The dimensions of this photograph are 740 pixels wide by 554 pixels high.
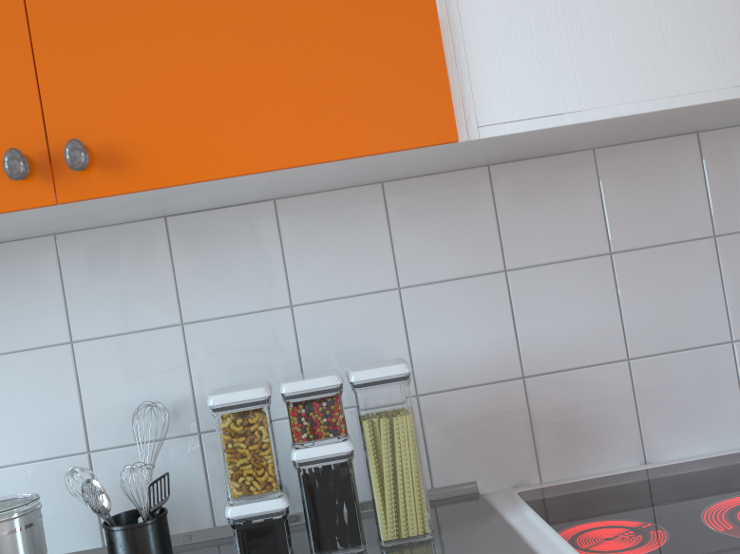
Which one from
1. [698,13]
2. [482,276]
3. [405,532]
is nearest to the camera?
[698,13]

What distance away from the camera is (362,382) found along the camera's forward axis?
122 cm

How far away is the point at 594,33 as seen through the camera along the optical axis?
3.68 ft

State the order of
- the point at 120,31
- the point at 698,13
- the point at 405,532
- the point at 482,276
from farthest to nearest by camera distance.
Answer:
the point at 482,276, the point at 405,532, the point at 698,13, the point at 120,31

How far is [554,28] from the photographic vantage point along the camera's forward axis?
1116 millimetres

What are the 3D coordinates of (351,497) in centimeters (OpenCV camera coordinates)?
(-3, 32, 123)

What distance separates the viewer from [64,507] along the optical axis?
1389mm

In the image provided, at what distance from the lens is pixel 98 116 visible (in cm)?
105

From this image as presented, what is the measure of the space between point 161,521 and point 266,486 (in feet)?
0.54

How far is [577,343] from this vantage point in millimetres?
1474

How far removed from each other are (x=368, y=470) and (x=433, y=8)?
25.7 inches

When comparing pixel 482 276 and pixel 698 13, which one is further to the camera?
pixel 482 276

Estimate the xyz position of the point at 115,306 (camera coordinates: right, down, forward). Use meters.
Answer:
(-0.43, 0.05, 1.40)

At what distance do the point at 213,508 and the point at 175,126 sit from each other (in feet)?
2.25

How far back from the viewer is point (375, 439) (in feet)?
4.03

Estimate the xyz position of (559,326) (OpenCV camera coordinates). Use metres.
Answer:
(0.33, 0.09, 1.47)

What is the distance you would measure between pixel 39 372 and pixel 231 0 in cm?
71

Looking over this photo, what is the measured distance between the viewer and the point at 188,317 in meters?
1.41

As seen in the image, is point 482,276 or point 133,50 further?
point 482,276

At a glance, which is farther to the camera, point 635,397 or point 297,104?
point 635,397

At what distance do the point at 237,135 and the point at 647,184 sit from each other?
2.55ft

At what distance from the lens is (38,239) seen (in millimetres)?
1387

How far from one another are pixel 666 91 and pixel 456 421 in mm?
638
